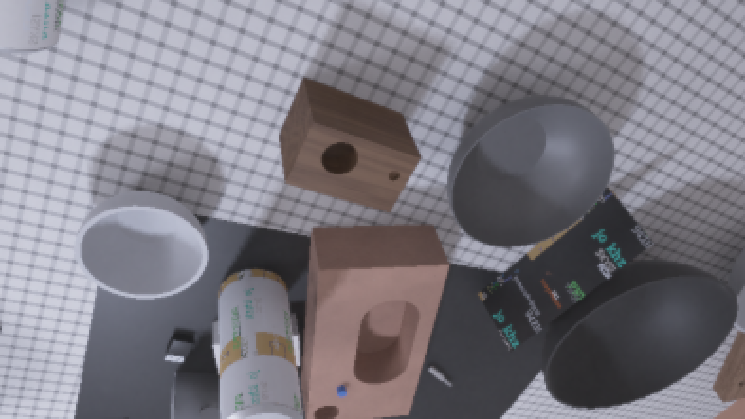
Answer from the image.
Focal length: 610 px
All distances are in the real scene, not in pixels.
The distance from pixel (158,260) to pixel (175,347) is 10.1cm.
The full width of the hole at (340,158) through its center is 2.2cm.
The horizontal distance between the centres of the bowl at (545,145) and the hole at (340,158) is 14.1cm.
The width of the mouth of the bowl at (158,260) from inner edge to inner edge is 7.4cm.
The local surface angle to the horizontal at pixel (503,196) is 34 degrees.
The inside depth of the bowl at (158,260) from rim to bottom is 3.5cm.
